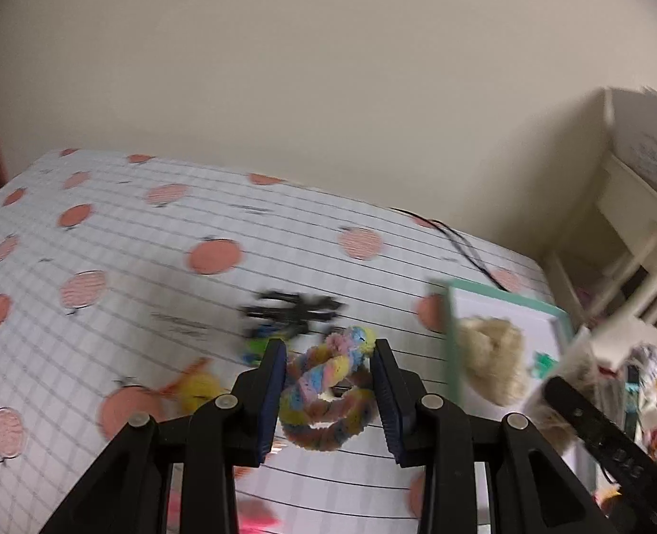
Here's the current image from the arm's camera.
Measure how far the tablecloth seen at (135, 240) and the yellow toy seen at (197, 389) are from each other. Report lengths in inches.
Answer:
~10 in
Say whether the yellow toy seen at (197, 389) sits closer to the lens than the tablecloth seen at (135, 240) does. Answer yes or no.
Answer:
yes
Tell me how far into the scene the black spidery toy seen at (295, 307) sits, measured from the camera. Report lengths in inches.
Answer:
~11 in
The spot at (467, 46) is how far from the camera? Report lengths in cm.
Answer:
~33 cm
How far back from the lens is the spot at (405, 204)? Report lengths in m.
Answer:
~0.56 m
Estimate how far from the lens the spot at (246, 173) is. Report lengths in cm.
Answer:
~49 cm
